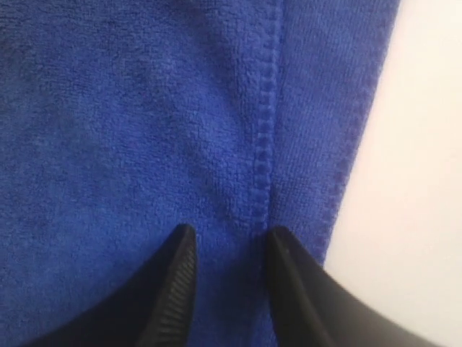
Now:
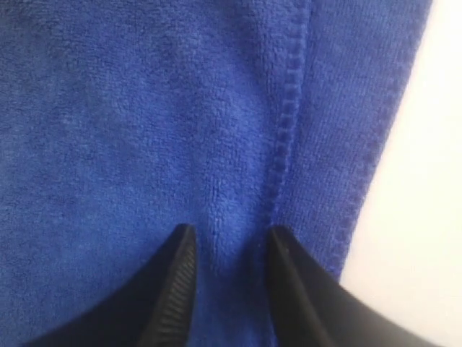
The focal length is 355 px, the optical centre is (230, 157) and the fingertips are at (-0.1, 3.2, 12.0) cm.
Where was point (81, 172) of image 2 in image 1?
[52, 193]
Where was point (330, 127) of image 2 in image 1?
[301, 147]
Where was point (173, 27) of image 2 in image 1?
[147, 53]
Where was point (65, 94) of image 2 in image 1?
[37, 116]
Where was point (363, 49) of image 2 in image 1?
[329, 74]
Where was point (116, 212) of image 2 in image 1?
[87, 234]
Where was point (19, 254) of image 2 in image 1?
out of view
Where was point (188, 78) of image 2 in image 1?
[162, 101]
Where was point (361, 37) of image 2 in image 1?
[327, 62]
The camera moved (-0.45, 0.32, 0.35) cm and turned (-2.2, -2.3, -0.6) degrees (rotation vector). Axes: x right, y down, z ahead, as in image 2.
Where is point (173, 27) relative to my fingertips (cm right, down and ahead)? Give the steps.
In image 1: (147, 53)
Lens distortion: small
Corrected for the turn = (147, 53) rotated by (2.2, 2.3, 0.6) degrees = (162, 38)
Disparity in x = 162 − 173 = -11 px
Pixels from centre = 162 − 230 = -68 px
Depth = (focal length × move right − pixels from centre × move ahead) ÷ disparity = (355 × (-0.45) − (-68) × 0.35) ÷ (-11) = (-159.75 − (-23.8)) ÷ (-11) = -135.95 ÷ (-11) = 12.4 cm
Right of the camera = (x − centre x) × depth ÷ focal length = (173 − 230) × 12.4 ÷ 355 = -2.0 cm
Down from the camera = (y − centre y) × depth ÷ focal length = (27 − 157) × 12.4 ÷ 355 = -4.5 cm
Offset = (right, down, depth) − fingertips = (-2.0, -4.5, 12.4) − (-0.1, 3.2, 12.0) = (-1.9, -7.7, 0.4) cm
Would closing now pinch that exact spot? no
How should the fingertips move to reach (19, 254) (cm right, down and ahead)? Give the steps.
In image 1: out of view, so can't triangulate
Depth ≈ 12.5 cm
Right of the camera = (x − centre x) × depth ÷ focal length = (19 − 230) × 12.5 ÷ 355 = -7.4 cm
Down from the camera = (y − centre y) × depth ÷ focal length = (254 − 157) × 12.5 ÷ 355 = 3.4 cm
Offset = (right, down, depth) − fingertips = (-7.4, 3.4, 12.5) − (-0.1, 3.2, 12.0) = (-7.3, 0.2, 0.5) cm
Would closing now pinch that exact spot? no
